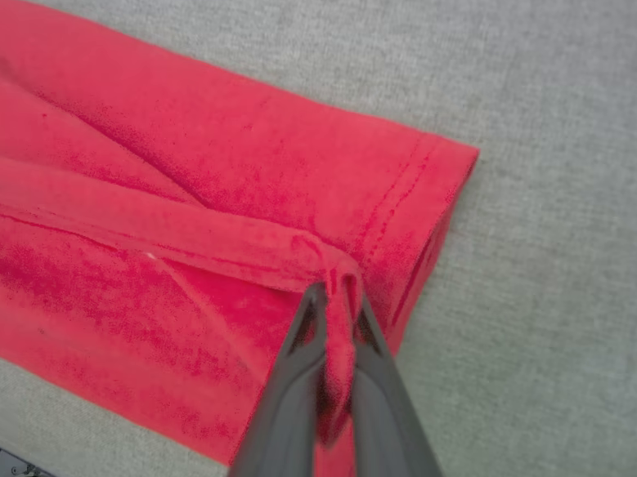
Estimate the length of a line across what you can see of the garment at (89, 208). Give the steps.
Physical span ≈ 14.0 cm
Edges: (29, 370), (151, 46)
Apparent span = √((151 − 29)² + (370 − 46)²) = 346 px
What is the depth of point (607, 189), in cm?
12.6
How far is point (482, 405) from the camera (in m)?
0.129
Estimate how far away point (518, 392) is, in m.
0.128
